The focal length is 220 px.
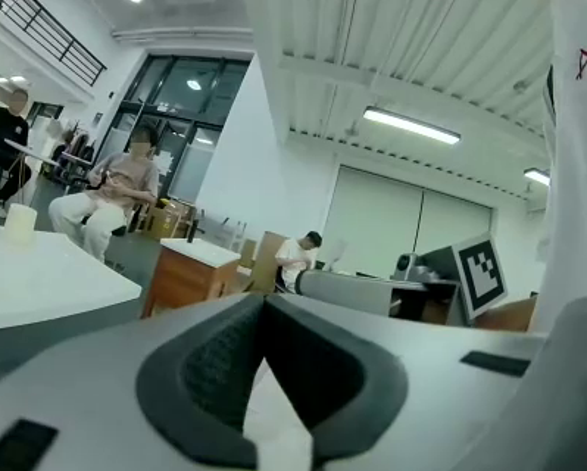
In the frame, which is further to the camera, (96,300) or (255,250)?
(255,250)

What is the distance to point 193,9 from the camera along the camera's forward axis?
3.074 m

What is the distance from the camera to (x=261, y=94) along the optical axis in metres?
3.748

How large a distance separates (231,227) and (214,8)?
489.8cm

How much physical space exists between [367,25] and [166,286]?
8.142 feet

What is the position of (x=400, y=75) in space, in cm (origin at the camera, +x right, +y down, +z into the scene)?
(115.1, -152.9, 178.5)

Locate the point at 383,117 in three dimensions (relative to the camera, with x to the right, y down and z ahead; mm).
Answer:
(1000, -1212, 2095)

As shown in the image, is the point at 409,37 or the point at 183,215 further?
the point at 183,215

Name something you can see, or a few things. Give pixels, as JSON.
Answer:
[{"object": "cup", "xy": [19, 221]}]

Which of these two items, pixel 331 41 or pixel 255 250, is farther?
pixel 255 250

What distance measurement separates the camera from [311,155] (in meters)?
3.780

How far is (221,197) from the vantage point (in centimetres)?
376.9

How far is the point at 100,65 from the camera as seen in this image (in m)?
3.509

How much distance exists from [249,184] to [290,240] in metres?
1.513

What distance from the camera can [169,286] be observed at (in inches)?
48.80

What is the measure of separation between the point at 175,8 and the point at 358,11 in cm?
515.8

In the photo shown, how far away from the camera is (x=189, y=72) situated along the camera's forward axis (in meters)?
4.119

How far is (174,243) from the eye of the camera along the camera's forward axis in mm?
1322
